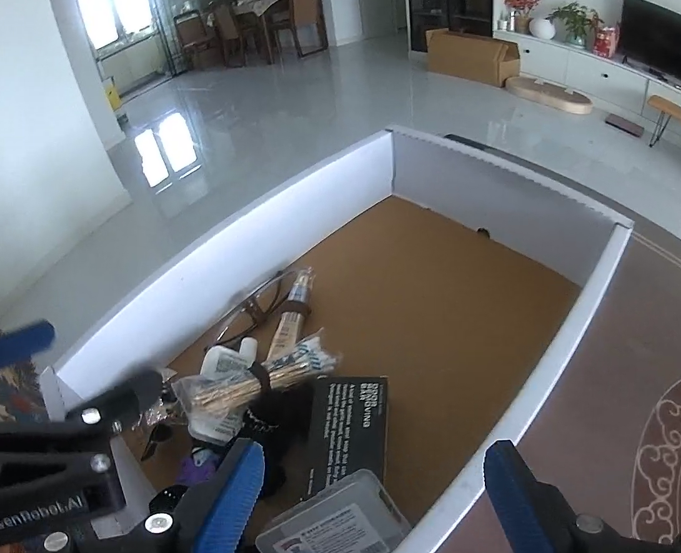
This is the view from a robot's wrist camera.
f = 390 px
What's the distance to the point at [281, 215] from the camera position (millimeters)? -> 451 mm
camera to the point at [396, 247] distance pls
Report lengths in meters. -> 0.459 m
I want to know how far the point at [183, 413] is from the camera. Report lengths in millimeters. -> 322 mm
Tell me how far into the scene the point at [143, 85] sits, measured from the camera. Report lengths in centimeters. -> 414.0 cm
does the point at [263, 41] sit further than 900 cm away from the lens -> nope
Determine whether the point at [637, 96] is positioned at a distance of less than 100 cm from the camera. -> nope
